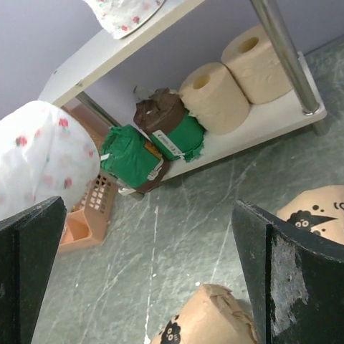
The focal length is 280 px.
Q1. Robot, how far are your fingertips from the tan roll near (214, 96)? Roughly is fine.
A1. 433mm

Q2. Robot, how far are your fingertips from the dark brown roll near (157, 114)? Roughly is fine.
A2. 450mm

